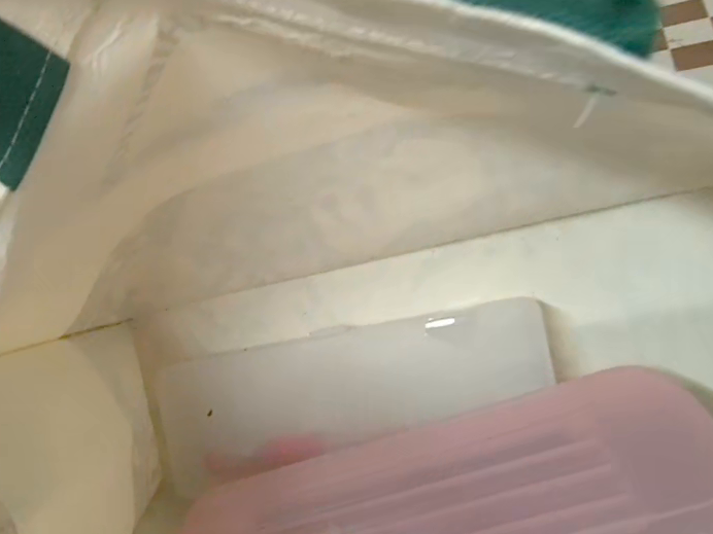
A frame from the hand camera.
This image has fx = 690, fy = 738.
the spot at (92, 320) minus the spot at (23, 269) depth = 0.079m
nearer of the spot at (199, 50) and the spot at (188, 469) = the spot at (199, 50)
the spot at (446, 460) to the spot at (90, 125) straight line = 0.197m
